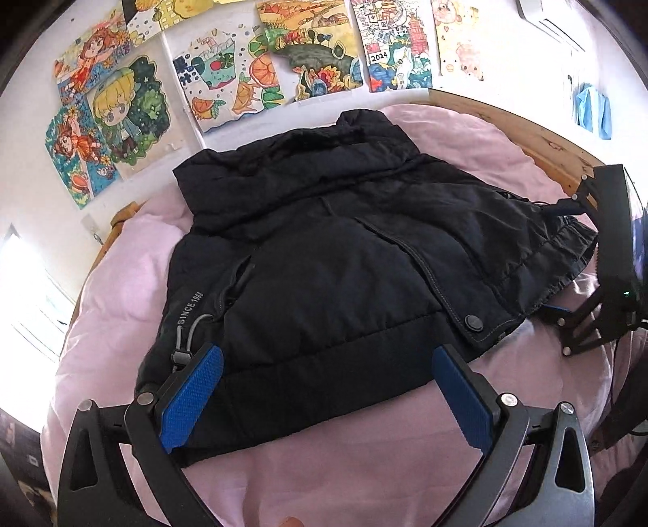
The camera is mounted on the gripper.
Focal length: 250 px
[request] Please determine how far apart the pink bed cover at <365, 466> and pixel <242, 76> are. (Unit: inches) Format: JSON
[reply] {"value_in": 31.3}
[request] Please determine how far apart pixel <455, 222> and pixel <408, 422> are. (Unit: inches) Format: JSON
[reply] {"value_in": 7.0}
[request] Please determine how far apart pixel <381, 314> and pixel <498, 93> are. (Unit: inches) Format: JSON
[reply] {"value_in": 48.6}
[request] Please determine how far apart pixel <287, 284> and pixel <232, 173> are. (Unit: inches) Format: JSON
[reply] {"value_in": 14.1}
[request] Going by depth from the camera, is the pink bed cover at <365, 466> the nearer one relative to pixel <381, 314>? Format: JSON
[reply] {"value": true}
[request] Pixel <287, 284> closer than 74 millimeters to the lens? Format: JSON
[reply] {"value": false}
